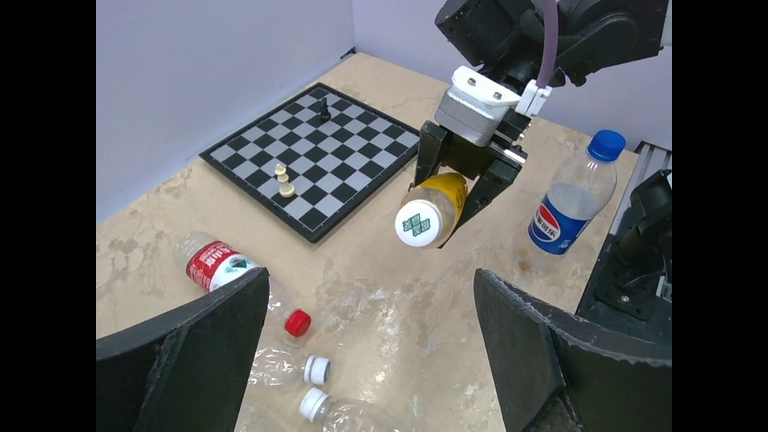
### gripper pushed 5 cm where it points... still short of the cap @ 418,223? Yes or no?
Yes

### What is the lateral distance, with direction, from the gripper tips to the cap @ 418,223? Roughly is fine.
3 cm right

